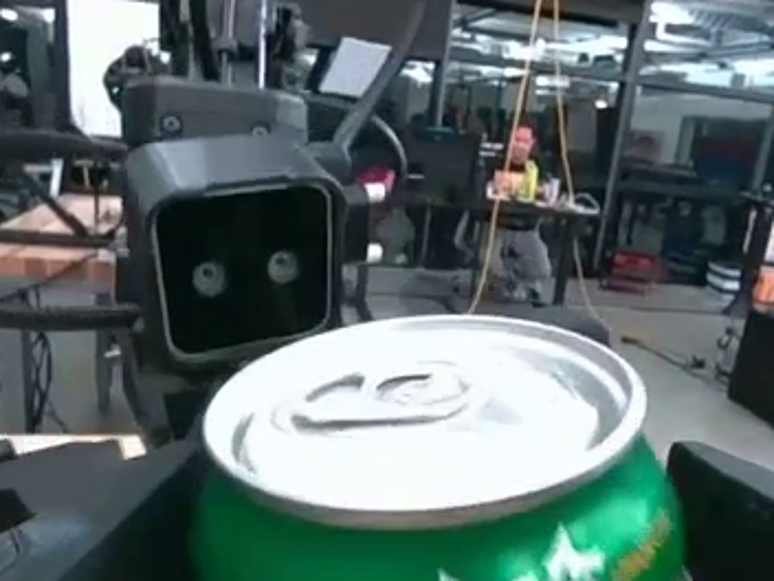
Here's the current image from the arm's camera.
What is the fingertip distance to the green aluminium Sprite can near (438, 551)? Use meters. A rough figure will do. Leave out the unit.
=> 0.04
